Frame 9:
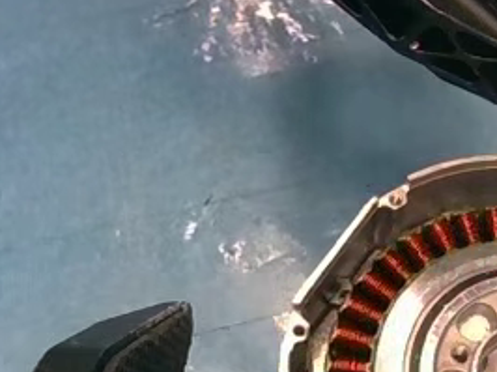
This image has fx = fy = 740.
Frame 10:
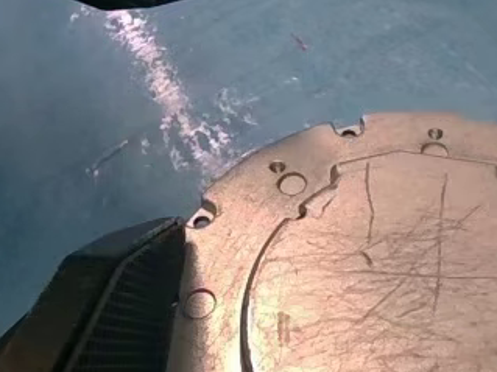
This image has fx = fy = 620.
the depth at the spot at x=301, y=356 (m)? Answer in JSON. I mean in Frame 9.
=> {"answer_m": 0.139}
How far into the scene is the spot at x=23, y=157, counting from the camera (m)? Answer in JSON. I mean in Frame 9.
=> {"answer_m": 0.210}
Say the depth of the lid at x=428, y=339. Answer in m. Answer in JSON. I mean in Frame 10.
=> {"answer_m": 0.081}
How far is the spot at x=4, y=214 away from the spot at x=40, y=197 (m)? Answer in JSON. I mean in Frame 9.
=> {"answer_m": 0.010}
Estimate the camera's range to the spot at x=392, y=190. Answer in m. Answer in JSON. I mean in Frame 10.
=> {"answer_m": 0.098}
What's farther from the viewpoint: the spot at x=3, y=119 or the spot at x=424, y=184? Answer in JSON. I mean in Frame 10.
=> {"answer": "spot at x=3, y=119"}
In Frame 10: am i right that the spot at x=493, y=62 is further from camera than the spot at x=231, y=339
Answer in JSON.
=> {"answer": true}
